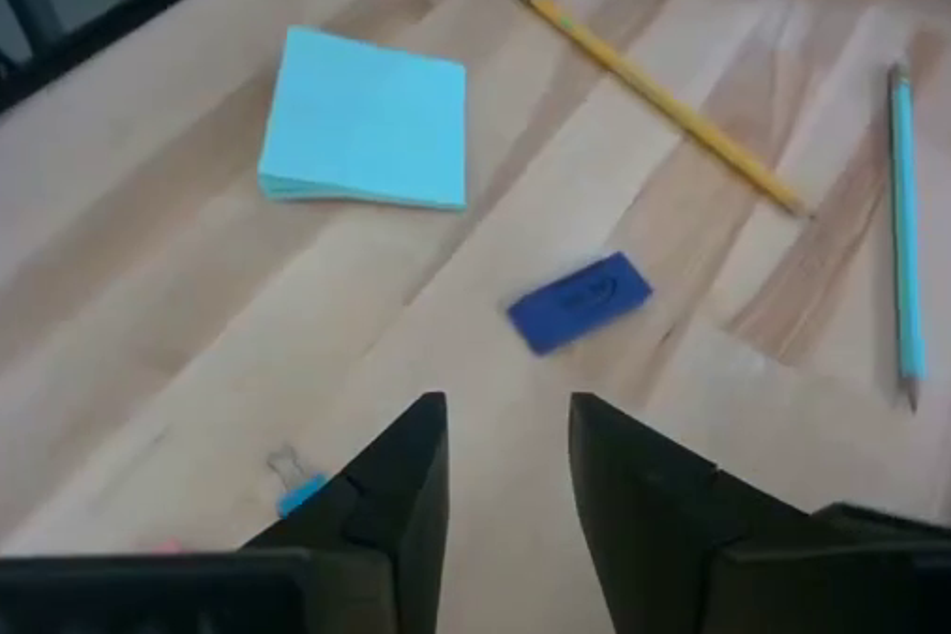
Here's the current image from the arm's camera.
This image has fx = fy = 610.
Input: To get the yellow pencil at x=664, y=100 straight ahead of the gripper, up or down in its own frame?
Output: up
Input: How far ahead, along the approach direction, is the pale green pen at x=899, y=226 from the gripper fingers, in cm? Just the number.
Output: 15.8
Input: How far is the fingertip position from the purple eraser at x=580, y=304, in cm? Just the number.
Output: 12.5
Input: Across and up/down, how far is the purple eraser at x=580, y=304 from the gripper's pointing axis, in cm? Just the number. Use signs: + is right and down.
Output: 3.2, 2.1
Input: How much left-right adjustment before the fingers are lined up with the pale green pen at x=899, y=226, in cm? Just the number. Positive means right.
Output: 17.3
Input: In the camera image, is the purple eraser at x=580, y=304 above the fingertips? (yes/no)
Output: yes
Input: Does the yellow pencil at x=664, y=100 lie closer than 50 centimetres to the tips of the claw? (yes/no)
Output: yes
